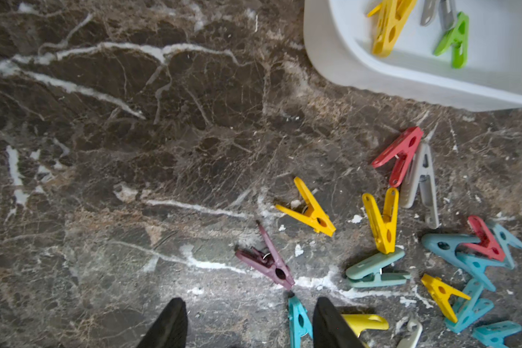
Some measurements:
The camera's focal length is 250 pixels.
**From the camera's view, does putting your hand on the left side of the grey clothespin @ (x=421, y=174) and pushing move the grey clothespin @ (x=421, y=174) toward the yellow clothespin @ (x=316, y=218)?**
no

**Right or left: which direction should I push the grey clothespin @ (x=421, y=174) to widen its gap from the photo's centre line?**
right

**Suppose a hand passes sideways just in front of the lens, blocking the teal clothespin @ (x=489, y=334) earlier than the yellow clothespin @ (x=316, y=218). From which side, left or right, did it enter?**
right

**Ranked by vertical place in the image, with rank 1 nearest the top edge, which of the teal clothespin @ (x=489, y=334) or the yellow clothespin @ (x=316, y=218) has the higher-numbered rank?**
the teal clothespin

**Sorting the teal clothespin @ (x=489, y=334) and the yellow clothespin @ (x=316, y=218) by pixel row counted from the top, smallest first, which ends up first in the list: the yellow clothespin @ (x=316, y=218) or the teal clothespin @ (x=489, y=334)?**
the yellow clothespin

